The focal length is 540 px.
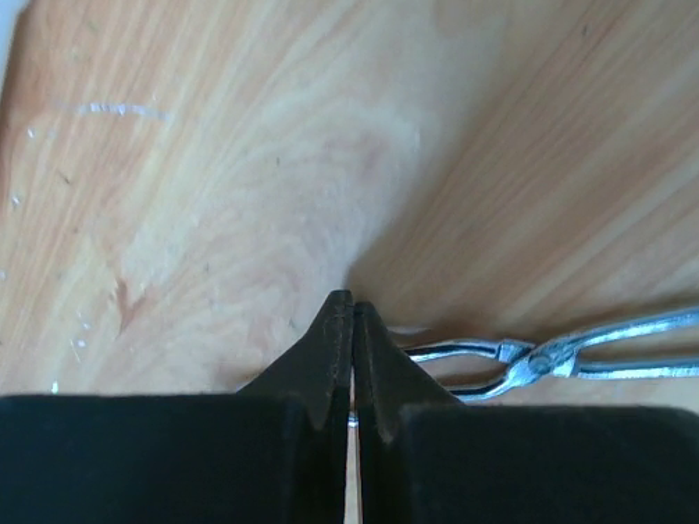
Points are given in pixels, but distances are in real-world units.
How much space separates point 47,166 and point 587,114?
0.523ft

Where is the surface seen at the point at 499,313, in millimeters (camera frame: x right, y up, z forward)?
(38, -13, 139)

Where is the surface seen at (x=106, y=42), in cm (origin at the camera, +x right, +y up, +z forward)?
(-6.6, 5.9, 14.4)

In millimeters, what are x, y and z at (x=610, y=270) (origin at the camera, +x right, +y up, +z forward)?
(60, -2, 123)

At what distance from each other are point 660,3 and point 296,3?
0.074 metres

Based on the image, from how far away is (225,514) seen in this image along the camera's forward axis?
0.100 feet

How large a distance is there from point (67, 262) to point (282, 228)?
0.300 feet

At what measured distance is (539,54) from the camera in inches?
4.25

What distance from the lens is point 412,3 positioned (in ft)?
0.368

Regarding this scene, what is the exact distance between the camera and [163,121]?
0.490 ft

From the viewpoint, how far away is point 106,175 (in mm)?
166

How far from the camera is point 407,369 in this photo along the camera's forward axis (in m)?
0.095

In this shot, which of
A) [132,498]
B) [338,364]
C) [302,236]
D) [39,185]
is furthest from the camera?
[39,185]

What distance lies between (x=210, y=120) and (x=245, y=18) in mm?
29

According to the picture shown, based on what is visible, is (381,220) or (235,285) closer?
(381,220)

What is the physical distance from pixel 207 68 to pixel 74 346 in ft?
0.440

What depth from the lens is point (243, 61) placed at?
0.434 ft

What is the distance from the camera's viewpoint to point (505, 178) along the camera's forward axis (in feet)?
0.401

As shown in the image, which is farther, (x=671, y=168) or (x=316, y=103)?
(x=316, y=103)

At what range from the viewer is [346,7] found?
117 mm

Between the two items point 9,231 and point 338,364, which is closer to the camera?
point 338,364

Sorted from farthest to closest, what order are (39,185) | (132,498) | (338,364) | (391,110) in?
1. (39,185)
2. (391,110)
3. (338,364)
4. (132,498)

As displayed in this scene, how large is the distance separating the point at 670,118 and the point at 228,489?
0.360ft
